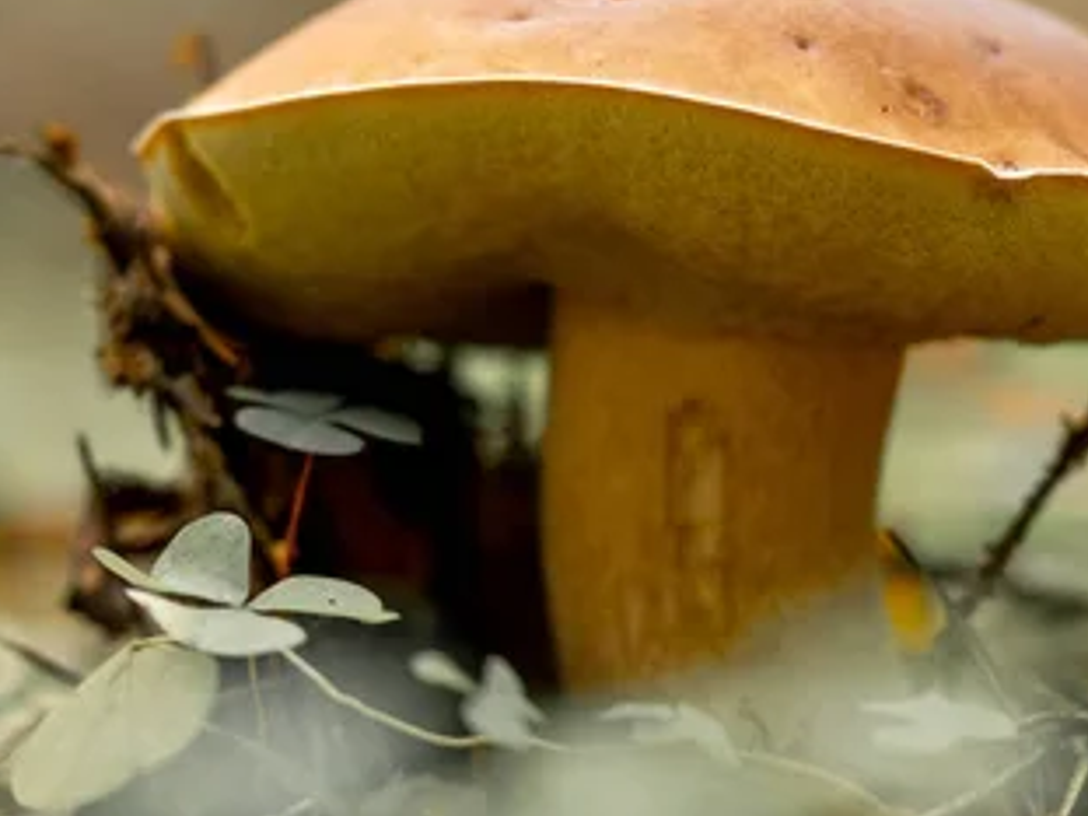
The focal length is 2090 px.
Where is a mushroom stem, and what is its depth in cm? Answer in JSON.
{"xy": [708, 495], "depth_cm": 21.4}
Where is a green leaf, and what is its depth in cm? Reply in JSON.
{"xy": [117, 726], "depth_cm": 16.3}
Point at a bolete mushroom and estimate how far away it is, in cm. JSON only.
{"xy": [694, 229], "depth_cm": 18.4}
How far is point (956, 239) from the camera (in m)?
0.184
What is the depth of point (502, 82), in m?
0.170
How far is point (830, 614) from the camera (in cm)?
21.6
